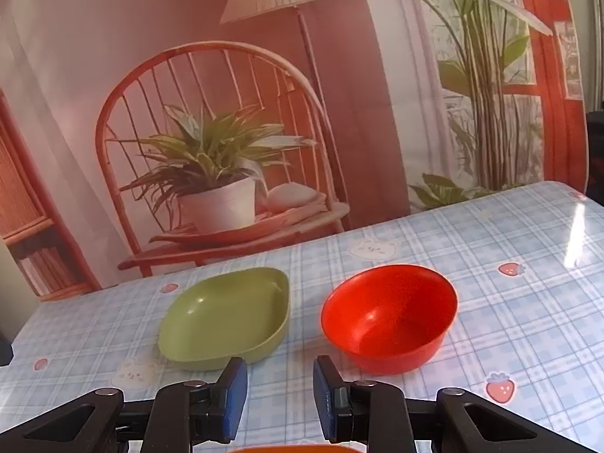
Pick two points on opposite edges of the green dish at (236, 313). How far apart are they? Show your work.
Actual size ≈ 14.8 cm
Edge pixels: (160, 332), (289, 308)
Apparent size = √((289 − 160)² + (332 − 308)²) = 131 px
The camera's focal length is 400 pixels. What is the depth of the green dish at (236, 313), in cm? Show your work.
Distance = focal length × actual size ÷ apparent size = 400 × 14.8 ÷ 131 = 45.2 cm
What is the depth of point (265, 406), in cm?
34.7
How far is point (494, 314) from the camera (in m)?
0.345
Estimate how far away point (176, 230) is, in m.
0.750
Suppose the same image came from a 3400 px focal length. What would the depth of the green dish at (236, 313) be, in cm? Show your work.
Distance = focal length × actual size ÷ apparent size = 3400 × 14.8 ÷ 131 = 384.1 cm
